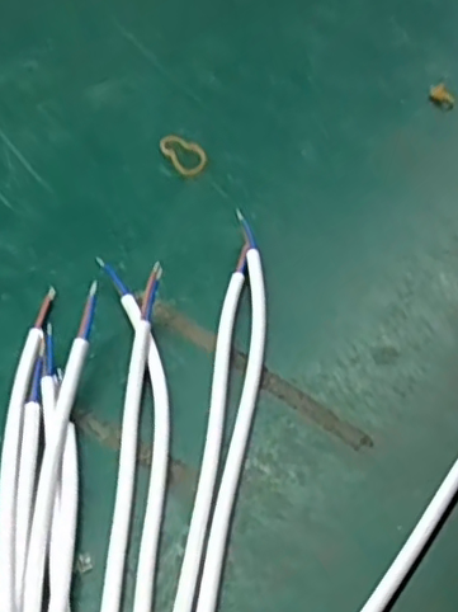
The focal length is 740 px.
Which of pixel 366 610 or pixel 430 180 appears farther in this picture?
pixel 430 180

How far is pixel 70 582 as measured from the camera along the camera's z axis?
259mm

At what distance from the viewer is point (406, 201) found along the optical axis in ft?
1.336

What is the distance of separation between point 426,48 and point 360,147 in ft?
0.410

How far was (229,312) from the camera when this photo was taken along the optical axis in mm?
341

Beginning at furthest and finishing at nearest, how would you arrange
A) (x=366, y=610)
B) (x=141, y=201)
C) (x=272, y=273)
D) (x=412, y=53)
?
(x=412, y=53)
(x=141, y=201)
(x=272, y=273)
(x=366, y=610)

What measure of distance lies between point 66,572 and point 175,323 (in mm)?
126

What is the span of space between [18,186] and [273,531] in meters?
0.254

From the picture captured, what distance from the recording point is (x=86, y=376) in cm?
33.1

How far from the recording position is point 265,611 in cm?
25.3

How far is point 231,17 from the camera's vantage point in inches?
21.90

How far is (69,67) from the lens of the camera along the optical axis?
1.690 feet

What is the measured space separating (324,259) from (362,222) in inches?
1.46

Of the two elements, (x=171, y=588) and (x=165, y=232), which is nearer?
(x=171, y=588)

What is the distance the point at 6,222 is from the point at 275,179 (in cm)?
14.8

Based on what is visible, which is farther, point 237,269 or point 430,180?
point 430,180

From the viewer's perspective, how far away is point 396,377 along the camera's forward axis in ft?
1.054

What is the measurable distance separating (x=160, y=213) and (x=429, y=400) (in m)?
0.178

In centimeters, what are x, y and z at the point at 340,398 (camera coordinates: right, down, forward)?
(4.8, 4.0, 31.5)

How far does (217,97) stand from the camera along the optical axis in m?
0.479

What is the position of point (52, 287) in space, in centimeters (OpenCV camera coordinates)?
(-8.5, -0.9, 36.5)

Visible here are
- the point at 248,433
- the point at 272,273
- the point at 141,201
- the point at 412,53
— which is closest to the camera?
the point at 248,433

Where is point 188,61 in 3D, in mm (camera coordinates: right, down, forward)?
(-27, -166, 514)
